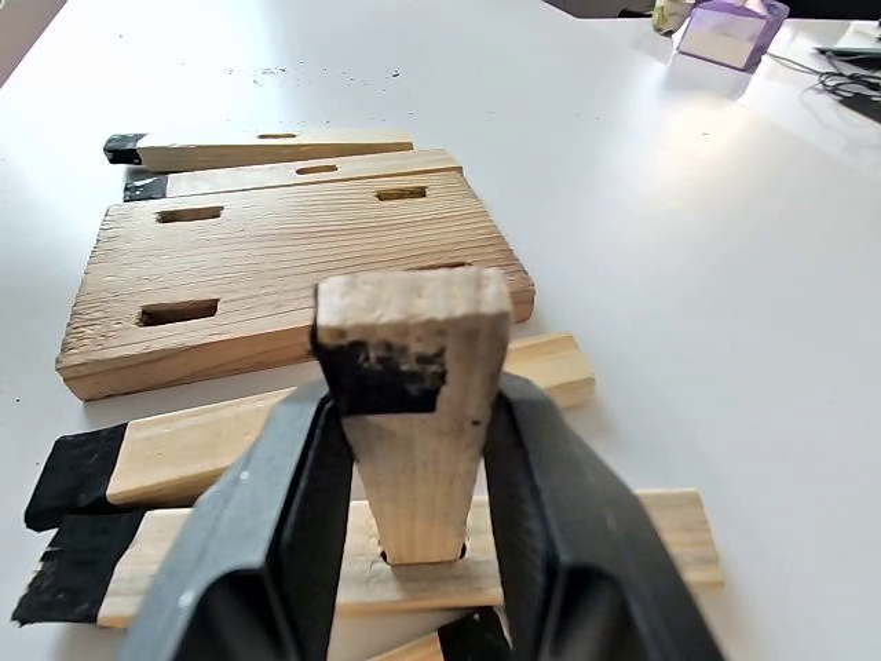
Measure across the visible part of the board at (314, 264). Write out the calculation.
True size ≈ 22.0 cm
Edge pixels: (74, 307), (499, 231)
Size in pixels = sqrt((499 - 74)^2 + (307 - 231)^2) = 432 px
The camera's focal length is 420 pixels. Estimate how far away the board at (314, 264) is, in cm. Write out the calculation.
Distance = focal length * true size / size in pixels = 420 * 22.0 / 432 = 21.4 cm
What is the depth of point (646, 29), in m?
0.643
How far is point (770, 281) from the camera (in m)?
0.267
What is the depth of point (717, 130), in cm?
41.3
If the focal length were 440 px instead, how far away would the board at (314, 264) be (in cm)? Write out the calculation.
Distance = focal length * true size / size in pixels = 440 * 22.0 / 432 = 22.4 cm
